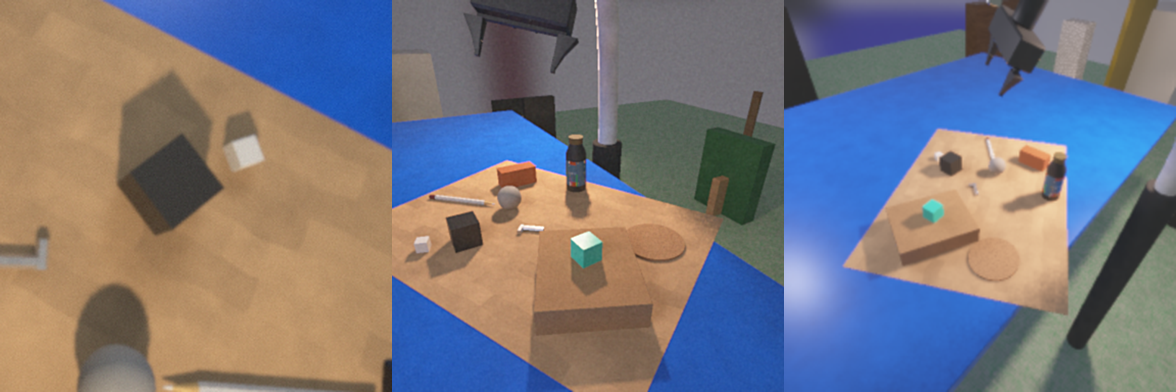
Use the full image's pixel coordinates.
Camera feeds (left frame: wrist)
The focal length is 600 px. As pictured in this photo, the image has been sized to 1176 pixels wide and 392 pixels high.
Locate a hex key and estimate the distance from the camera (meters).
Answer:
(18, 258), 0.372 meters

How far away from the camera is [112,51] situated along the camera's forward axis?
419 millimetres

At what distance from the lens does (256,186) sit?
0.439m

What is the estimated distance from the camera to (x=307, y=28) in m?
0.474

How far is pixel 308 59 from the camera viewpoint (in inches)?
18.51

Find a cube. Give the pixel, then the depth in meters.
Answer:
[170,186], 0.372 meters

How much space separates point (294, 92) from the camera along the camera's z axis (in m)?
0.461

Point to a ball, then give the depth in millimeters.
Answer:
(115,388), 343 millimeters

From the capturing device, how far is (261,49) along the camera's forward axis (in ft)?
1.505
